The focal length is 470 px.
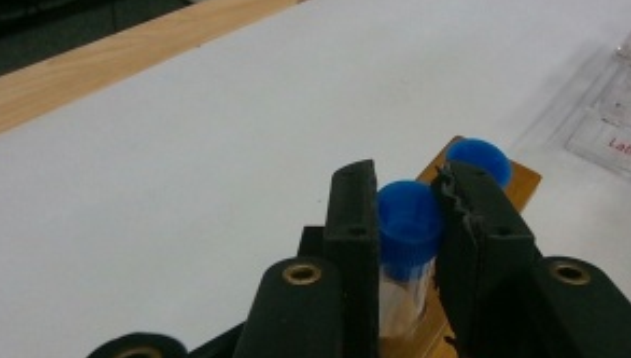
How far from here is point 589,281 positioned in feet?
0.212

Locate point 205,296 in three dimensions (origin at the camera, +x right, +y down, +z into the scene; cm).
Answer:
(-5.1, 5.5, 22.5)

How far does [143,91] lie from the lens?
0.335m

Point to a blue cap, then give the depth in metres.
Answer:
(408,236), 0.087 metres

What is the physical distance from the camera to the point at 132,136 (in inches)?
11.95

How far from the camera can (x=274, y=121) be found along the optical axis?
313 millimetres

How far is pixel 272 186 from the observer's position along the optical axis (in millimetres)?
273

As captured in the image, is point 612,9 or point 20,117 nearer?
point 20,117

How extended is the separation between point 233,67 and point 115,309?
0.650 feet

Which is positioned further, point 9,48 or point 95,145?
point 9,48

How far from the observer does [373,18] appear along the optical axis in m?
0.411

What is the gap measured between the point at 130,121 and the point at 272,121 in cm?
9.0

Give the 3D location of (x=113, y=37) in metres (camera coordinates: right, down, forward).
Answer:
(-0.174, -0.122, 0.427)

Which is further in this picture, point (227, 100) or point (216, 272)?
point (227, 100)

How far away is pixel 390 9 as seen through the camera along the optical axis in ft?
1.384

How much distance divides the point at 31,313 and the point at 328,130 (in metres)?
0.184

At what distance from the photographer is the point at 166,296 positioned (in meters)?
0.225

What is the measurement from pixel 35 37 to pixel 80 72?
1.419 m
